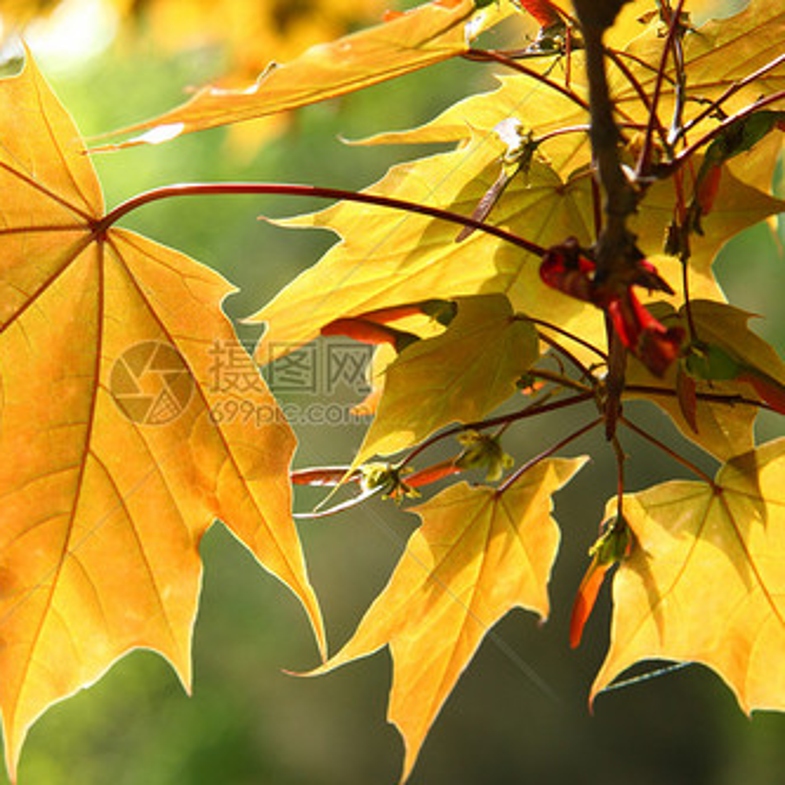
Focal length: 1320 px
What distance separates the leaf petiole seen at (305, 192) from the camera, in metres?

0.205

